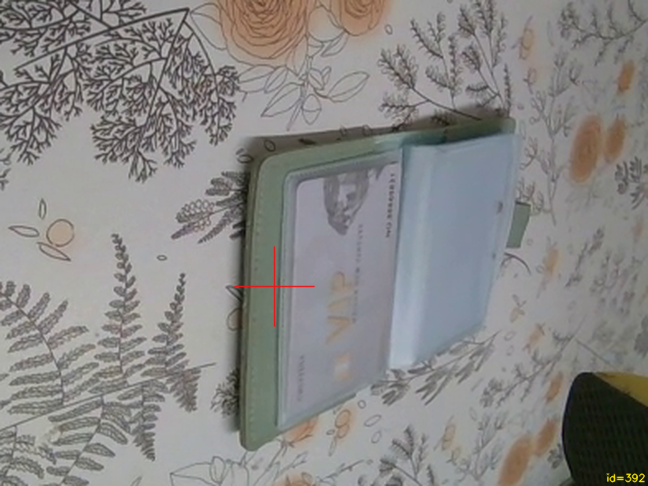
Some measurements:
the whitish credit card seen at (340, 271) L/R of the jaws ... Right
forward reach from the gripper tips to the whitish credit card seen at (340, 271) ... 12 cm
